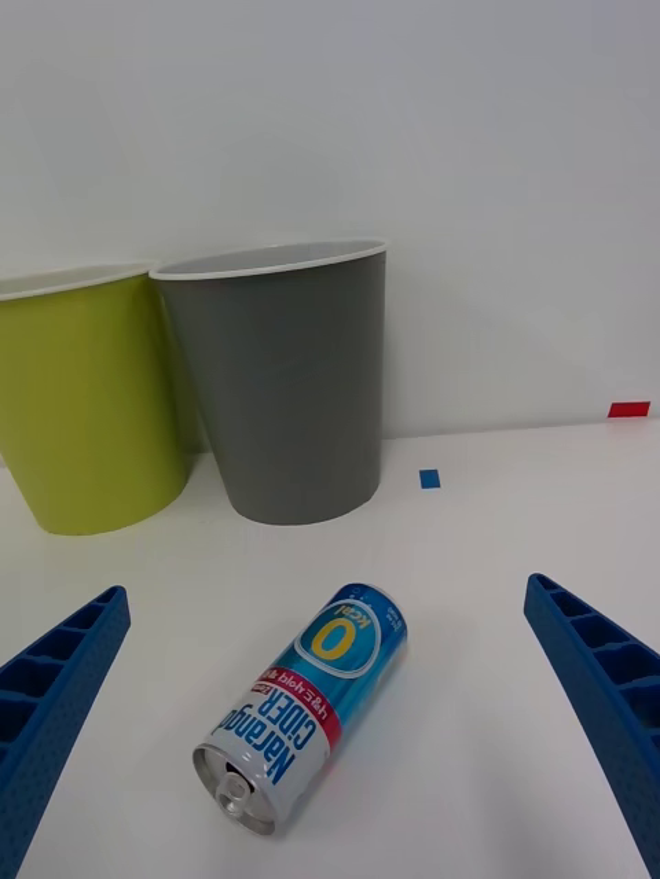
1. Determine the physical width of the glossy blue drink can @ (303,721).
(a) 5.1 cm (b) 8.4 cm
a
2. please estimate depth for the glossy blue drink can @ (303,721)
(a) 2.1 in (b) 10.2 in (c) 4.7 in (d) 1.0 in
b
